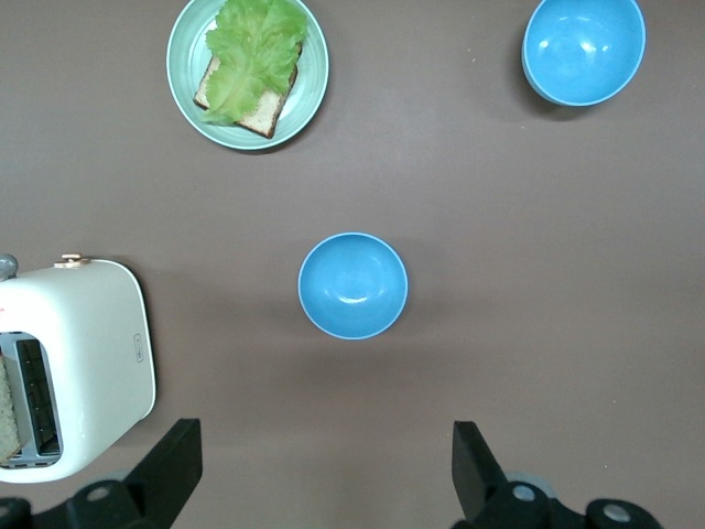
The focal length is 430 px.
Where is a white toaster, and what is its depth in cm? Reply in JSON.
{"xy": [74, 333], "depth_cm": 43.7}
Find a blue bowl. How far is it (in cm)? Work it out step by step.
Position in the image: (354, 283)
Opposite edges: (299, 285), (407, 285)
Apparent size = 407 - 299 = 108 px
Actual size: about 13.5 cm
Depth = focal length * actual size / apparent size = 430 * 13.5 / 108 = 53.8 cm
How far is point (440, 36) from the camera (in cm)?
52.8
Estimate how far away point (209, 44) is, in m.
0.493
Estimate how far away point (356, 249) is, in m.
0.547
